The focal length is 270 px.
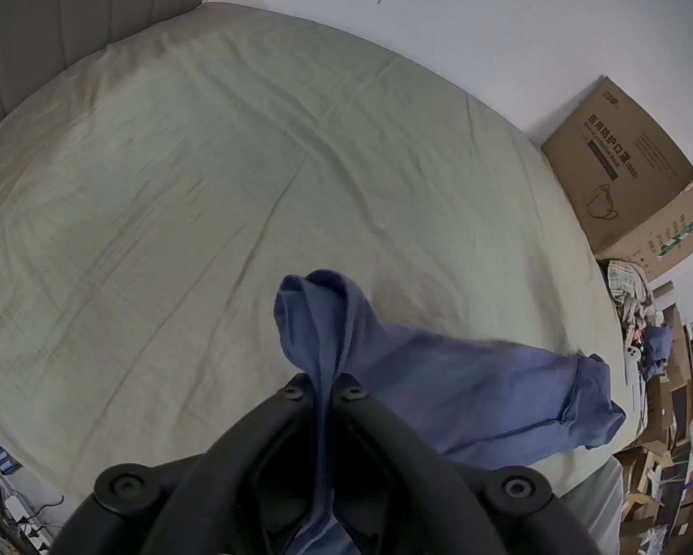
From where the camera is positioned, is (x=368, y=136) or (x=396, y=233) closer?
(x=396, y=233)

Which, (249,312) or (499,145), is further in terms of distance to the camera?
(499,145)

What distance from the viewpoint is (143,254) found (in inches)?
7.58

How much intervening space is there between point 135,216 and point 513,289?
1.603 ft

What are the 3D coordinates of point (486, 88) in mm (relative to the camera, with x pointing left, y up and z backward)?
(-565, 716, -805)

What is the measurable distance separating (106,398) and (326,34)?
0.949 metres

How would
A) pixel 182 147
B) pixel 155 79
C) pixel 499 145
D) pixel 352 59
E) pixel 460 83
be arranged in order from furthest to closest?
pixel 460 83, pixel 499 145, pixel 352 59, pixel 155 79, pixel 182 147

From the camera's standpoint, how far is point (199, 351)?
0.606 ft

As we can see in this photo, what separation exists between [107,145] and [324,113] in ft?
1.032

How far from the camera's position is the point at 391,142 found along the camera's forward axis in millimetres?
400

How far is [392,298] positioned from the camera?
274 mm

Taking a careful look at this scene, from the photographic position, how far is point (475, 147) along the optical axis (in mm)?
544

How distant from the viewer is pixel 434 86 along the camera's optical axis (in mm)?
673

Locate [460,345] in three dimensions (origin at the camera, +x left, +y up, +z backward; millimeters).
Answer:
(-124, -75, -278)

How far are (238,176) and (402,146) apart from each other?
0.278 metres

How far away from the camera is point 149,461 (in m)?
0.134

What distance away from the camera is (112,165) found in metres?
0.206

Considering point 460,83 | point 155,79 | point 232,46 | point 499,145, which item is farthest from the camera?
point 460,83

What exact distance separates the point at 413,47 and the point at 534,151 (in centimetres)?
60.6

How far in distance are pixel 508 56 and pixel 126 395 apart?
50.83 inches

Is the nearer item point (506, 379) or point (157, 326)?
point (157, 326)

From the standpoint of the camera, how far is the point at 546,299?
40.3cm

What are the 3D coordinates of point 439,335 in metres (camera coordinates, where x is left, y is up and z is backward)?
(-0.098, -0.062, -0.276)
